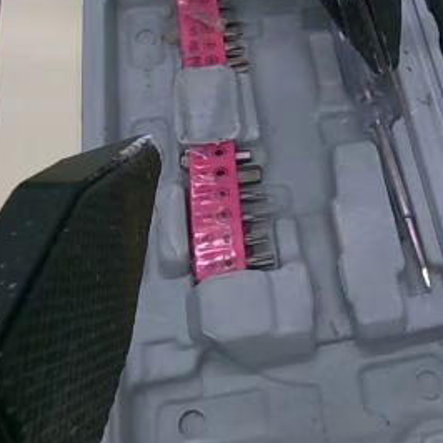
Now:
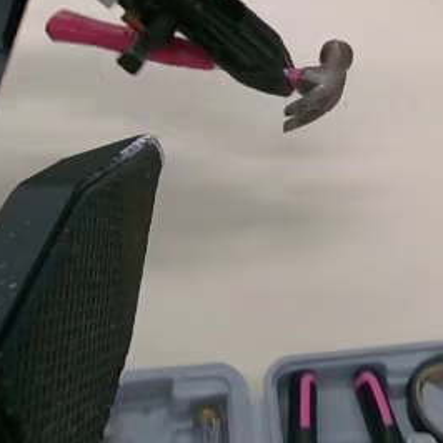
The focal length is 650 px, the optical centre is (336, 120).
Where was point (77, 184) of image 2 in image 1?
on the gripper
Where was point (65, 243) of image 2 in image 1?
on the gripper
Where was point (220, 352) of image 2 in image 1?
out of view
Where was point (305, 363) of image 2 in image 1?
out of view
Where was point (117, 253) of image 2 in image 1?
on the gripper
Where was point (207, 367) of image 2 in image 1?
out of view
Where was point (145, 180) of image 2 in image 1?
on the gripper
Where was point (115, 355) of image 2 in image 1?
on the gripper
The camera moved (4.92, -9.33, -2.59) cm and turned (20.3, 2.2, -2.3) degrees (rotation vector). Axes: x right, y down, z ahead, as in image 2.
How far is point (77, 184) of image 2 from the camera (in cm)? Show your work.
Match in image 1: it moves with the camera, so can't triangulate
Depth by eye ≈ 7.4 cm
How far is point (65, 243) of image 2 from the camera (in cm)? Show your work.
Match in image 1: it moves with the camera, so can't triangulate
Depth by eye ≈ 6.7 cm
